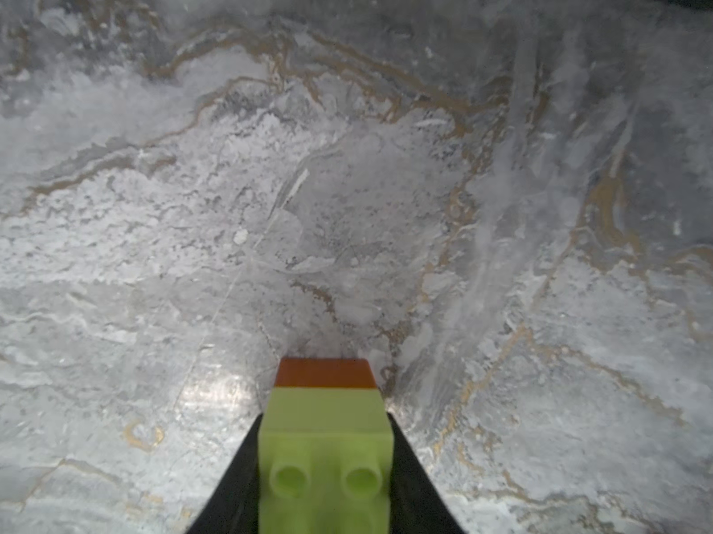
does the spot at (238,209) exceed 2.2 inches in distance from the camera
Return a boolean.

true

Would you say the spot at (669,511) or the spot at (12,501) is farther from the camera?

the spot at (669,511)

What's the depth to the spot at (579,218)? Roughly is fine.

4 inches

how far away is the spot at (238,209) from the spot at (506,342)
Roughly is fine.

4 inches

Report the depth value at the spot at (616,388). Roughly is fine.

4 inches

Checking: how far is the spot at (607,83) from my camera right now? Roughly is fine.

4 inches

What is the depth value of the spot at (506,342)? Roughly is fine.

4 inches

